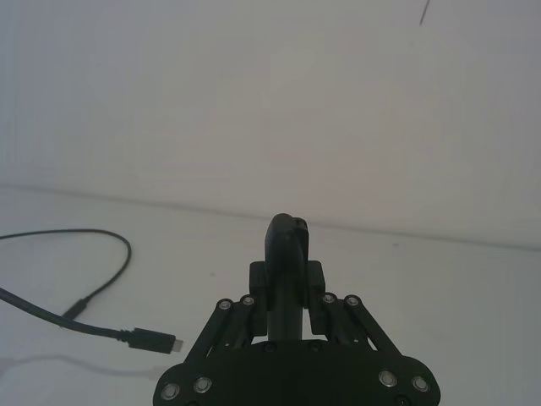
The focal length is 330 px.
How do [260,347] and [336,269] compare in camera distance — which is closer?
[260,347]

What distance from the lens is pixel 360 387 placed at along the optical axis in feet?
0.307

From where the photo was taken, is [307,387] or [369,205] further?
[369,205]

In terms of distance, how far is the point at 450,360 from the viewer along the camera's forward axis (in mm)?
274

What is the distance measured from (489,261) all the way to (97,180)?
0.554 metres

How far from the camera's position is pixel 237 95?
42.3cm

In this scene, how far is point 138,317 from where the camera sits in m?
0.314

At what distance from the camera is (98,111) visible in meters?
0.470

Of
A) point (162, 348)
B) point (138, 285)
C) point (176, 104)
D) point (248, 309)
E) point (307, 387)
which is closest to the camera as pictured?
point (307, 387)

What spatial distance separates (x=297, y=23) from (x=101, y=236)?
347 millimetres

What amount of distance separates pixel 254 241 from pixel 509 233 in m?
0.336

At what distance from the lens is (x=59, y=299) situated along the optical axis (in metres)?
0.333

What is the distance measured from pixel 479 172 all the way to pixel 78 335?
0.483 meters

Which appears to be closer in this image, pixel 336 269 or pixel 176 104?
pixel 336 269

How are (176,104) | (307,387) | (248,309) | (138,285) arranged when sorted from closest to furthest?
1. (307,387)
2. (248,309)
3. (138,285)
4. (176,104)

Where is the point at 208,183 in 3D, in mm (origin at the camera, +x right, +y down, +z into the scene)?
(-89, -30, 498)

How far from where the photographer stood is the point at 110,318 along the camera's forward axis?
1.030 feet

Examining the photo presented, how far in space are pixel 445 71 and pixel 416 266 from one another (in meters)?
0.219

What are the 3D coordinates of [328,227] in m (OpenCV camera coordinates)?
(0.077, 0.032, 0.428)

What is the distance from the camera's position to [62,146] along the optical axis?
0.511 meters

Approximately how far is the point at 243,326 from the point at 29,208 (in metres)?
0.481

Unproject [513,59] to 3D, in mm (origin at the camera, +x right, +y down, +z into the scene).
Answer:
(261, -153, 351)

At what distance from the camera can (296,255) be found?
14.8 cm
